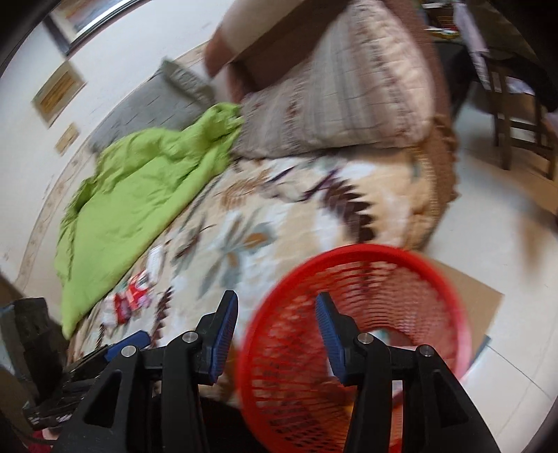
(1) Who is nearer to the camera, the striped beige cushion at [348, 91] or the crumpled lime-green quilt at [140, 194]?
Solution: the striped beige cushion
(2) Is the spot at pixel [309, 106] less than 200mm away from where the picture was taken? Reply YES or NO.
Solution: NO
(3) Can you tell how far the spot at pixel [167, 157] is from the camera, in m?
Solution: around 0.710m
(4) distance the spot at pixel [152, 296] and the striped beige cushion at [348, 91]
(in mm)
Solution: around 564mm
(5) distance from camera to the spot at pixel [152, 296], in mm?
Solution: around 431mm
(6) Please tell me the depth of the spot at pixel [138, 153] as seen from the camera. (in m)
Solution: around 0.705m
